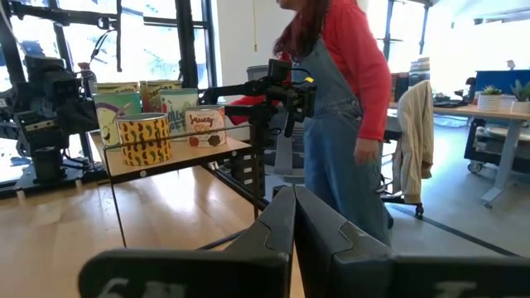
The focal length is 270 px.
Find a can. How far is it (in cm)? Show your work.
Position in the image: (146, 136)
Edge pixels: (122, 142), (168, 135)
Size in pixels = sqrt((168 - 122)^2 + (142 - 135)^2) = 47 px
Real size: about 5.6 cm
Distance = focal length * real size / size in pixels = 270 * 5.6 / 47 = 32.2 cm
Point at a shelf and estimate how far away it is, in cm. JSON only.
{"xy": [179, 157], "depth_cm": 37.9}
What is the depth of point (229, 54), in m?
2.612
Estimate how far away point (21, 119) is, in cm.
54.8
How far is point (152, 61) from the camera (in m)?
2.416
